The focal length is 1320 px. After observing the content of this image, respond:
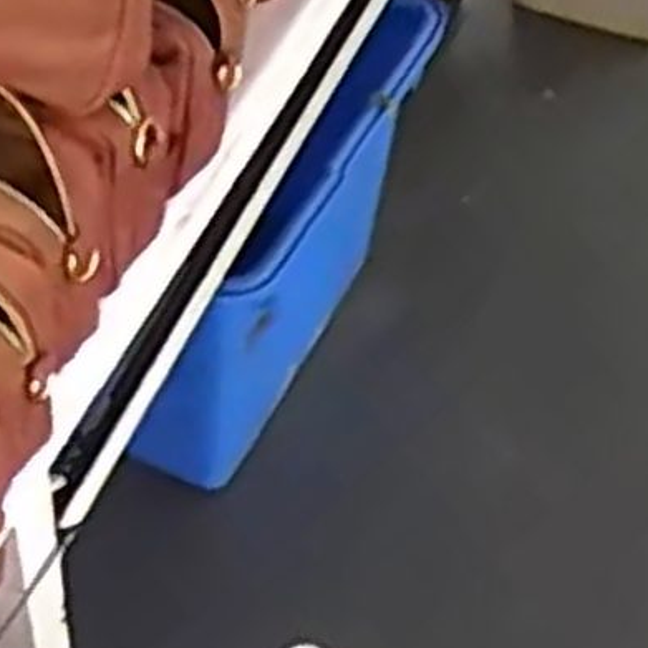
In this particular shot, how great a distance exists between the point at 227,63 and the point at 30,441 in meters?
0.243

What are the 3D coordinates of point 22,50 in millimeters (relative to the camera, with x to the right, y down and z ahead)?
(-136, -124, 581)

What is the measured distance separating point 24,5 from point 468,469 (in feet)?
4.272

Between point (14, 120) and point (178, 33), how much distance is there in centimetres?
10.1

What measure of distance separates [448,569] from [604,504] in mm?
214

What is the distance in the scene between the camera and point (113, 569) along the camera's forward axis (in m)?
1.214

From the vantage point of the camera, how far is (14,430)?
553 millimetres

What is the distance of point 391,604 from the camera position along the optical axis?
1.658m

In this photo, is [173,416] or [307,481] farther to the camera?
[307,481]

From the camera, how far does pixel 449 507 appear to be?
1783 millimetres

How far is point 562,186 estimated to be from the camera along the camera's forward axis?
6.222 feet

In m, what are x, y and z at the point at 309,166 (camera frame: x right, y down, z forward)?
(-0.015, -0.155, 1.295)

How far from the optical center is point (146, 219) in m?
0.693

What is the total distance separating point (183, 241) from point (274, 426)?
95.2 centimetres

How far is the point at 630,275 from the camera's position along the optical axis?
184.7cm

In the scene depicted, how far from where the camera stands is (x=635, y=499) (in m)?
1.750

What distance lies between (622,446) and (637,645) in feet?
0.818

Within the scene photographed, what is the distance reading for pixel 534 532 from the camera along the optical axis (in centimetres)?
175.1

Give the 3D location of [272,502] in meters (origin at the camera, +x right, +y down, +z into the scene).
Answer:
(-0.063, 0.214, 1.597)
